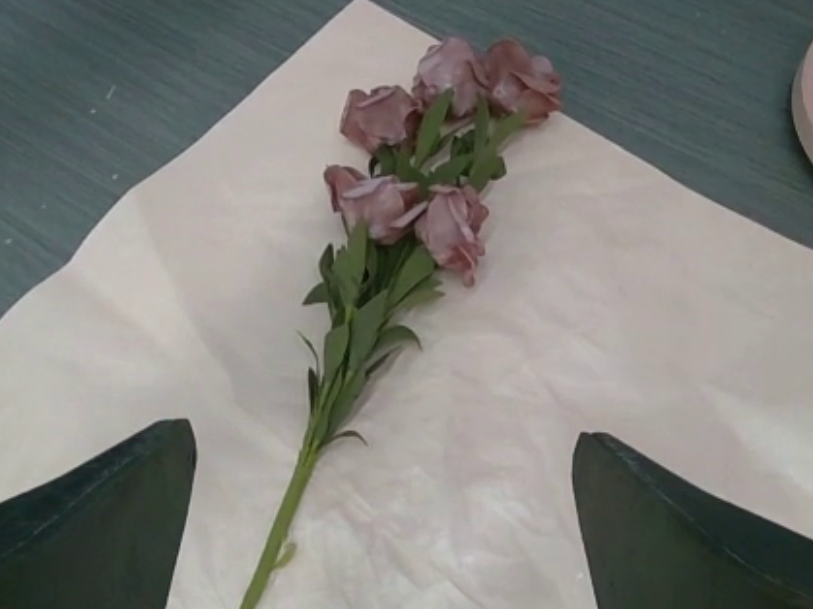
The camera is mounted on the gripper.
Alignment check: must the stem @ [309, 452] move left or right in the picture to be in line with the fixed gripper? right
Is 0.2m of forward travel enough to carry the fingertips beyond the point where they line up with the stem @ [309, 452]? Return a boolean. true
